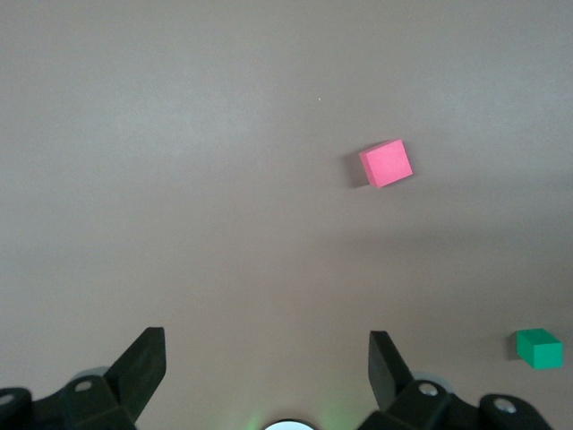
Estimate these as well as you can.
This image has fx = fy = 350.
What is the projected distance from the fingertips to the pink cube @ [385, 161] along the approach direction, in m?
0.401m

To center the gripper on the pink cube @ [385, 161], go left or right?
right

